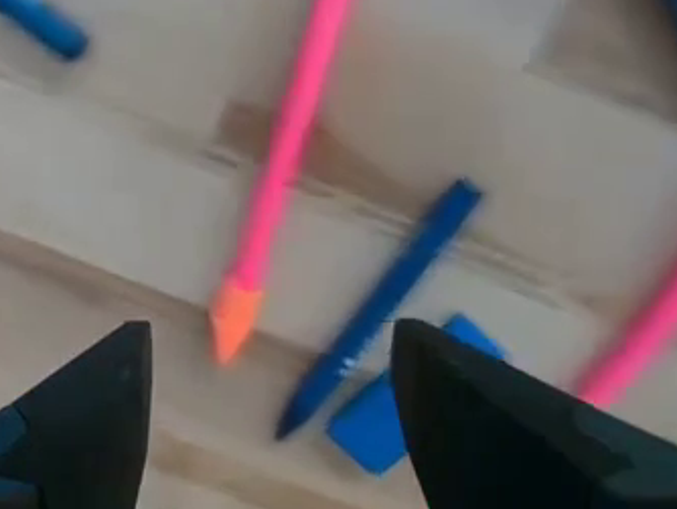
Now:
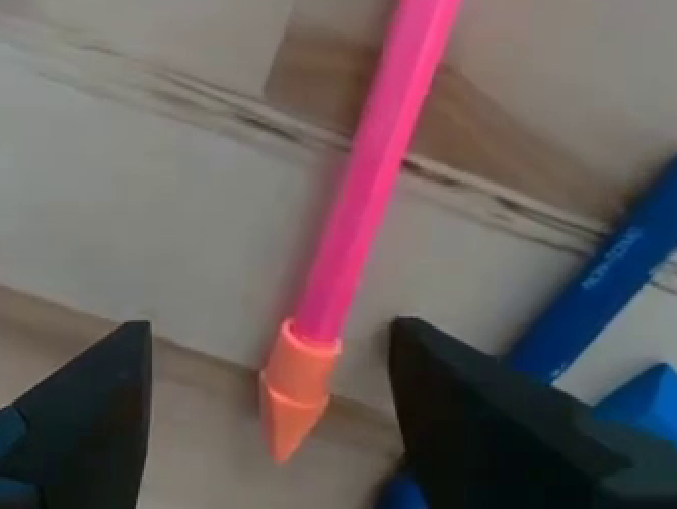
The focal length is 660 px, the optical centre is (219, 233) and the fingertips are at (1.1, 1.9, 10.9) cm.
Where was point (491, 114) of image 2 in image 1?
[345, 153]
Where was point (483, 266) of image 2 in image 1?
[344, 245]
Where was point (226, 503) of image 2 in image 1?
[186, 401]
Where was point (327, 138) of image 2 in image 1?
[250, 166]
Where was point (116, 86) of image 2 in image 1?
[131, 133]
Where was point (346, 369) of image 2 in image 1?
[263, 308]
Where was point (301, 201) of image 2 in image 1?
[236, 203]
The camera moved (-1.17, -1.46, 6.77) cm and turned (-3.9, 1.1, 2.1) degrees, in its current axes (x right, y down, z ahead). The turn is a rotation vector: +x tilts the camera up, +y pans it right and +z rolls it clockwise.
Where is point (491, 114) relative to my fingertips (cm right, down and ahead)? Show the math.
Same point in image 1: (345, 153)
Lens distortion: small
Without the rotation = (345, 153) rotated by (3.9, -1.1, -2.1) degrees = (329, 103)
Disparity in x = 329 - 491 = -162 px
Pixels from centre = 329 - 219 = 110 px
Depth = (focal length · move right - pixels from centre · move ahead) / disparity = (660 · (-1.17) - 110 · 6.77) / (-162) = (-772.2 - 744.7) / (-162) = -1516.9 / (-162) = 9.4 cm
Right of the camera = (x - centre x) · depth / focal length = (491 - 219) · 9.4 / 660 = 3.9 cm
Down from the camera = (y - centre y) · depth / focal length = (114 - 233) · 9.4 / 660 = -1.7 cm
From the fingertips = (right, down, depth) - fingertips = (3.9, -1.7, 9.4) - (1.1, 1.9, 10.9) = (2.8, -3.6, -1.5) cm
Would the fingertips close on that exact spot? no
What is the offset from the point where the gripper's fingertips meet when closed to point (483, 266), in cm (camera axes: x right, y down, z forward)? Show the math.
Same point in image 1: (344, 245)
Lens distortion: small
Without the rotation = (344, 245) rotated by (3.9, -1.1, -2.1) degrees = (331, 196)
Disparity in x = 331 - 483 = -152 px
Pixels from centre = 331 - 219 = 112 px
Depth = (focal length · move right - pixels from centre · move ahead) / disparity = (660 · (-1.17) - 112 · 6.77) / (-152) = (-772.2 - 758.24) / (-152) = -1530.44 / (-152) = 10.1 cm
Right of the camera = (x - centre x) · depth / focal length = (483 - 219) · 10.1 / 660 = 4.0 cm
Down from the camera = (y - centre y) · depth / focal length = (266 - 233) · 10.1 / 660 = 0.5 cm
From the fingertips = (right, down, depth) - fingertips = (4.0, 0.5, 10.1) - (1.1, 1.9, 10.9) = (2.9, -1.4, -0.8) cm
Would the fingertips close on that exact spot? maybe
